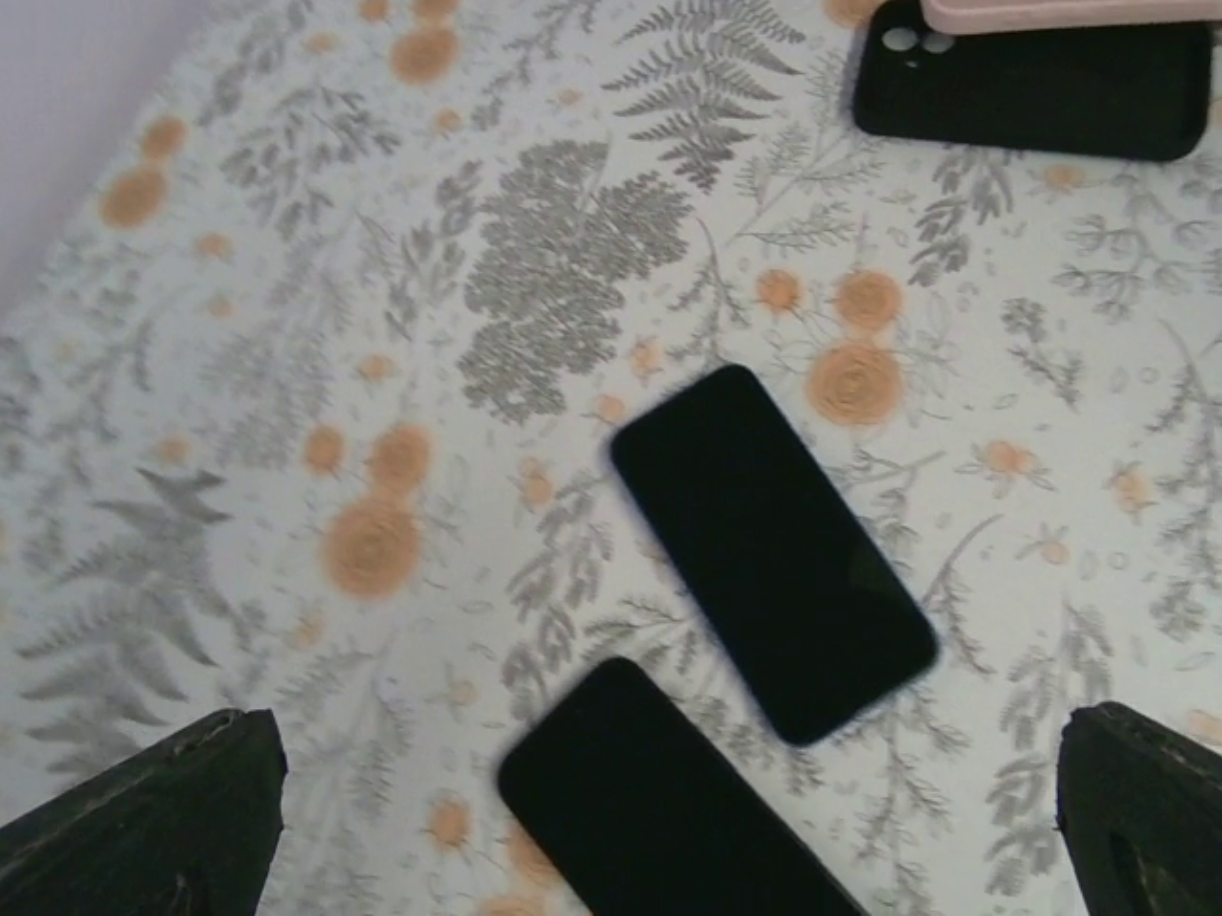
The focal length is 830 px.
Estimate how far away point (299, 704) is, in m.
0.344
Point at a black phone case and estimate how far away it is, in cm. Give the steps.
Position in the image: (1096, 88)
Edges: (862, 65), (1209, 95)
Apparent size = √((1209 - 862)² + (95 - 65)²) = 348 px
Real size ≈ 15.3 cm
Distance = focal length × real size / apparent size = 830 × 15.3 / 348 = 36.5 cm
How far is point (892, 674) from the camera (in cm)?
30.3
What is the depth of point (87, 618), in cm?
37.4
